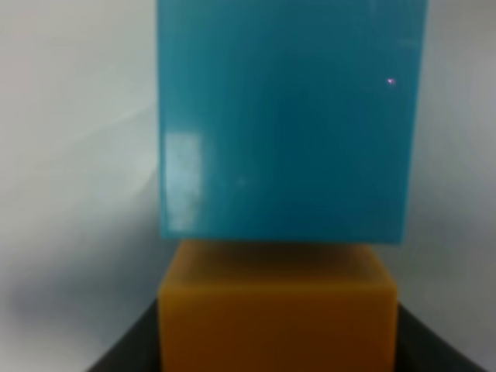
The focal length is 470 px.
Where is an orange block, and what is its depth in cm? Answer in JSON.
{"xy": [245, 306], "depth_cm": 9.0}
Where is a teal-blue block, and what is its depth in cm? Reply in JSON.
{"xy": [288, 96], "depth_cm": 8.1}
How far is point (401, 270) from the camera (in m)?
0.123
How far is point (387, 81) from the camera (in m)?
0.084
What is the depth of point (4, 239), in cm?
12.0
